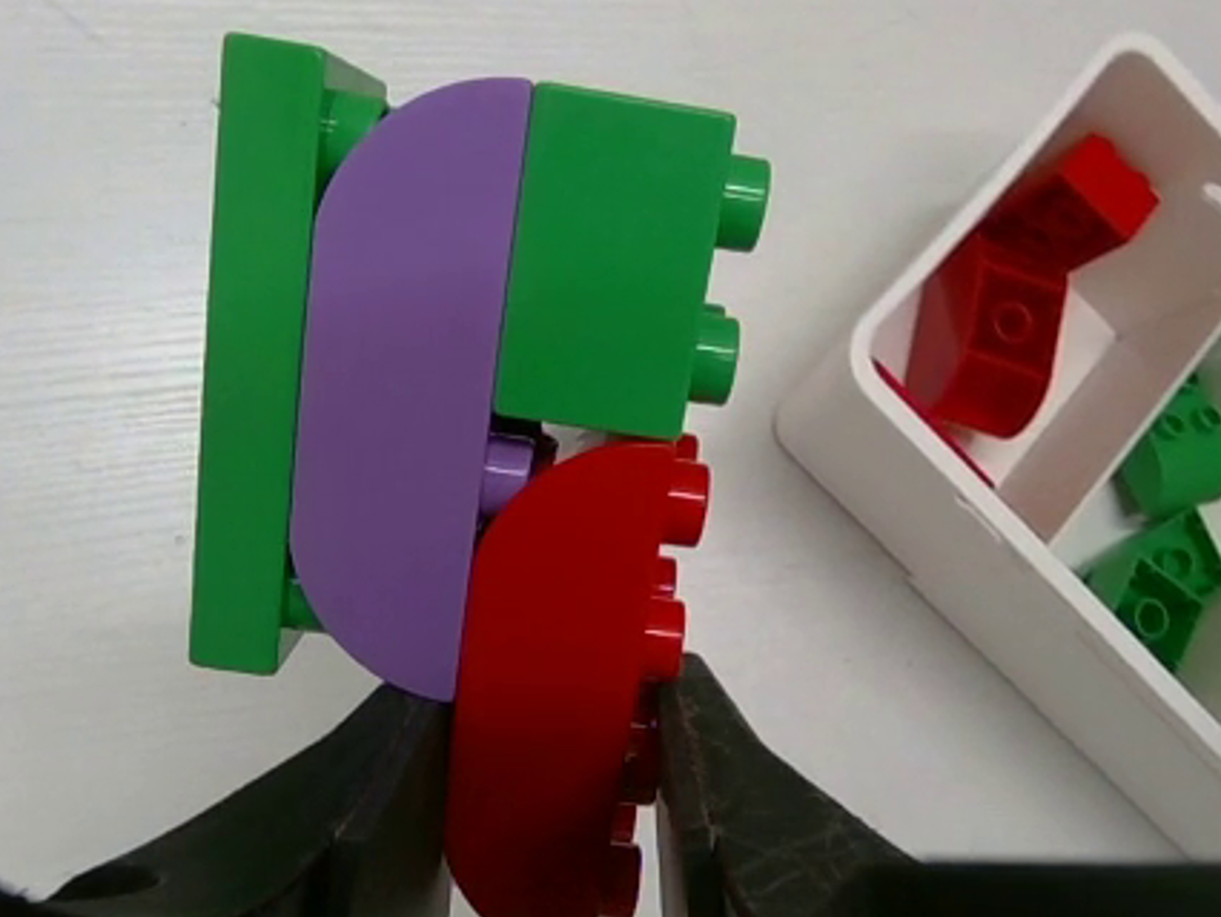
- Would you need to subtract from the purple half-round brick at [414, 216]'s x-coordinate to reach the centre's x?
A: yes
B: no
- B
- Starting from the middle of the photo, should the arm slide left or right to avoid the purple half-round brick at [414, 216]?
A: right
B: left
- A
